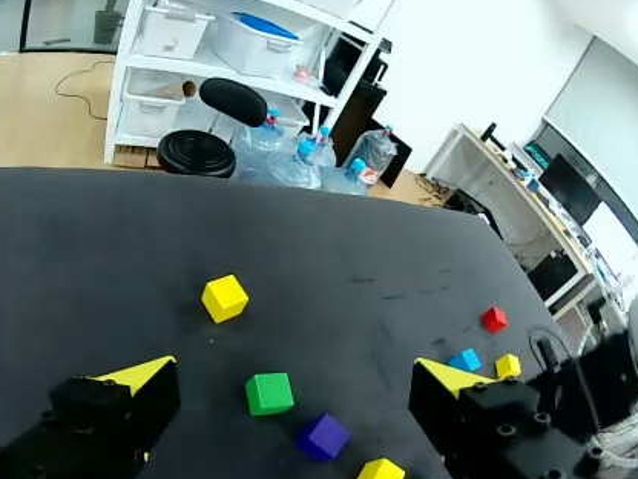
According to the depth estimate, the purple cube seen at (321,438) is 0.7 feet from the camera.
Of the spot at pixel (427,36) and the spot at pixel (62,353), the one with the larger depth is the spot at pixel (427,36).
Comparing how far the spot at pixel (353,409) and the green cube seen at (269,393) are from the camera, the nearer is the green cube seen at (269,393).
